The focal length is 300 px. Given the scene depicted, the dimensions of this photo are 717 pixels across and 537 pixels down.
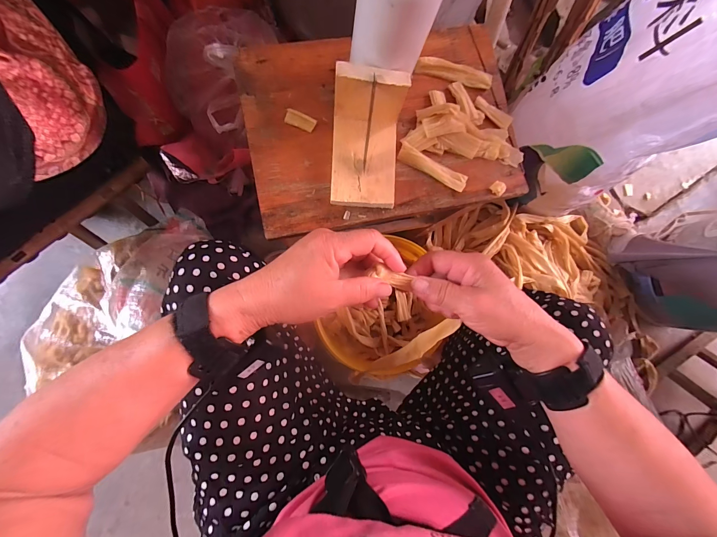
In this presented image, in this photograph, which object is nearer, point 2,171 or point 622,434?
point 622,434

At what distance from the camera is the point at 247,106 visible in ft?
1.194

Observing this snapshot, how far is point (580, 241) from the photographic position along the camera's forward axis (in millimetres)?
743

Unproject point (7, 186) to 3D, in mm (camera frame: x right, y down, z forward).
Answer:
(-387, -91, 333)

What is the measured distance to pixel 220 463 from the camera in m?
0.315

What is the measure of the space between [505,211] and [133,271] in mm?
728

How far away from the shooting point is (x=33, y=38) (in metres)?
0.380

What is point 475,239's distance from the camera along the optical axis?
27.59 inches

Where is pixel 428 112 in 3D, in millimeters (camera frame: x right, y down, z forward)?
(86, -193, 372)

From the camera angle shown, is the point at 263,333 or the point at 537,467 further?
the point at 537,467

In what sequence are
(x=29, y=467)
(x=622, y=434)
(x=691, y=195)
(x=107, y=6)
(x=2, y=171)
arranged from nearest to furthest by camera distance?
(x=29, y=467)
(x=622, y=434)
(x=2, y=171)
(x=107, y=6)
(x=691, y=195)

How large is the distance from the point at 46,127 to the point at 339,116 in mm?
358

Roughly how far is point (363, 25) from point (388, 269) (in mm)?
230

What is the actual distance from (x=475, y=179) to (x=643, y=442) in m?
0.299

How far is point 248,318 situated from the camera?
0.752ft

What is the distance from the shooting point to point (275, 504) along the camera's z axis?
31.4 centimetres

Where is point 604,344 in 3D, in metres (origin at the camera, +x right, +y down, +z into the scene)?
(0.283, 0.087, 0.346)

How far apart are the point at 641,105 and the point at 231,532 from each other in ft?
2.191

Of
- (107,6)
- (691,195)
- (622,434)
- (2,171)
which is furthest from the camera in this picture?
(691,195)

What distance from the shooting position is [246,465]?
1.046 feet

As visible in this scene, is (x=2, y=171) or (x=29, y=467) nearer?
(x=29, y=467)

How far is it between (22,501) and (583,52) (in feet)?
2.355

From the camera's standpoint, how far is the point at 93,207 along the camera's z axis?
49.2 centimetres
